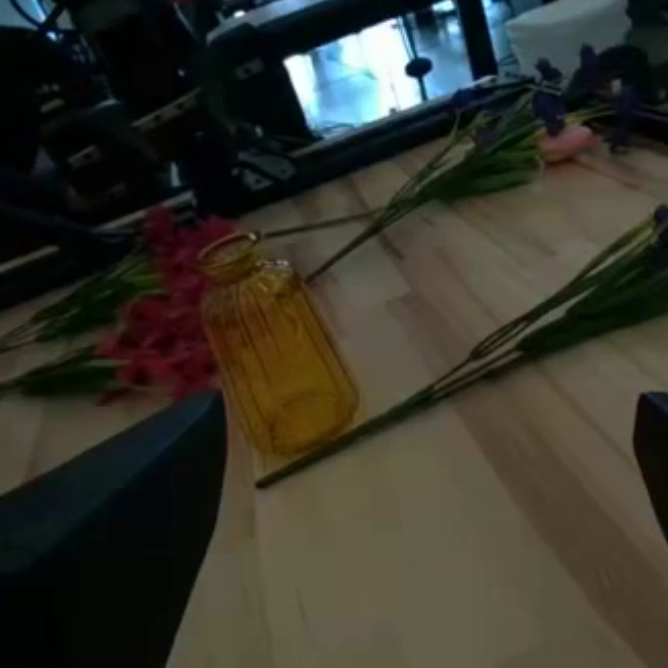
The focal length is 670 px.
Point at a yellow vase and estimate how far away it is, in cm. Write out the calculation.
Position in the image: (291, 389)
Edges: (217, 244), (313, 445)
Apparent size = sqrt((313 - 217)^2 + (445 - 244)^2) = 223 px
True size: about 11.3 cm
Depth = focal length * true size / apparent size = 670 * 11.3 / 223 = 34.0 cm
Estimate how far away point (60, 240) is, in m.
0.689
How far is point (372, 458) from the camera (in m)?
0.327
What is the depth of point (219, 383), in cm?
42.8
